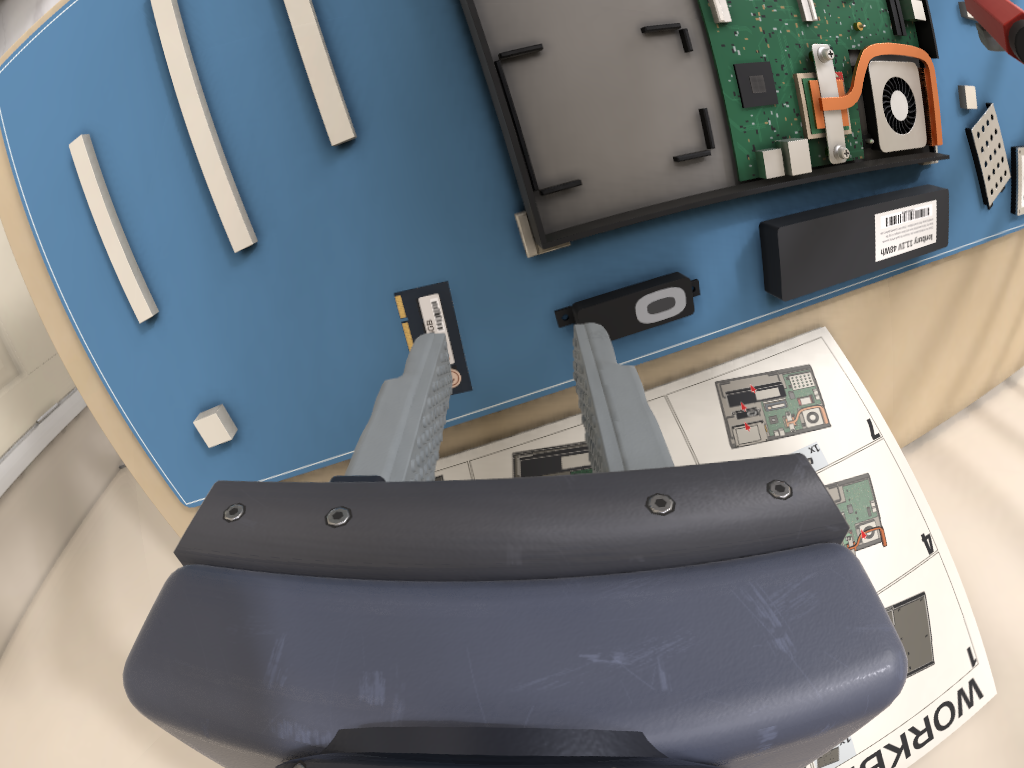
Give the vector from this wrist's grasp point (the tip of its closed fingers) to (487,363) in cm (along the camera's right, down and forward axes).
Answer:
(-1.4, -0.2, 11.6)

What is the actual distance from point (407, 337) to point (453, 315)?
0.029m

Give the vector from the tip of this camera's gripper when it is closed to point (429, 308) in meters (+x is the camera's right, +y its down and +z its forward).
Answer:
(-0.044, -0.031, 0.094)

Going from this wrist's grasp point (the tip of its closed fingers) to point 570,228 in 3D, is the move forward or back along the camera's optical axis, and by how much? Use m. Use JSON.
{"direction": "forward", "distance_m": 0.080}

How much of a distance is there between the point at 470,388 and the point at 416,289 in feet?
0.221

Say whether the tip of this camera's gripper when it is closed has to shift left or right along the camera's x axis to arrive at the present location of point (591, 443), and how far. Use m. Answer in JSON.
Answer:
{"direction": "right", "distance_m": 0.021}

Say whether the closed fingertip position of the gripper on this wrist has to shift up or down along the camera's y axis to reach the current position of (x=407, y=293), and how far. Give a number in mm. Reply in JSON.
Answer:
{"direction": "up", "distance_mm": 38}

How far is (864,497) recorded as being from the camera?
24.4 centimetres

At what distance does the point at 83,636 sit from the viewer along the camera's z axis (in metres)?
0.486

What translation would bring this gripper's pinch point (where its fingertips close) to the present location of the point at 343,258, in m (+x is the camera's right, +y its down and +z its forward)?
(-0.089, -0.056, 0.076)

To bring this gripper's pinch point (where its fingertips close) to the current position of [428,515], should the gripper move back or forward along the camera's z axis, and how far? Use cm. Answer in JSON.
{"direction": "back", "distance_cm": 9.2}

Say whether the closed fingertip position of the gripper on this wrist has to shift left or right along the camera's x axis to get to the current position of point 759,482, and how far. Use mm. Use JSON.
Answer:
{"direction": "right", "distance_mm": 41}

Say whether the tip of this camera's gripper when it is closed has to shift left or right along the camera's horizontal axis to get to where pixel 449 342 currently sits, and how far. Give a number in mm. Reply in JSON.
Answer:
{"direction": "left", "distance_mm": 35}

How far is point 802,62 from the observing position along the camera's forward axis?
0.208 m

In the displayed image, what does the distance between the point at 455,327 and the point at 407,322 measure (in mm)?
27

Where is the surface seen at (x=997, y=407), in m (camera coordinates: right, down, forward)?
(0.608, 0.029, 0.389)

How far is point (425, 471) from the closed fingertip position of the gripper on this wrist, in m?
0.060

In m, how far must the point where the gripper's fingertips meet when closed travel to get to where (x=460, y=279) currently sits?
0.106

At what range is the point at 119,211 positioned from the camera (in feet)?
0.661

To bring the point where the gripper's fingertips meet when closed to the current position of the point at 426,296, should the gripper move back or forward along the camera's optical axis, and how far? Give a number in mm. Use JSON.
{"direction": "forward", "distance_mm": 90}
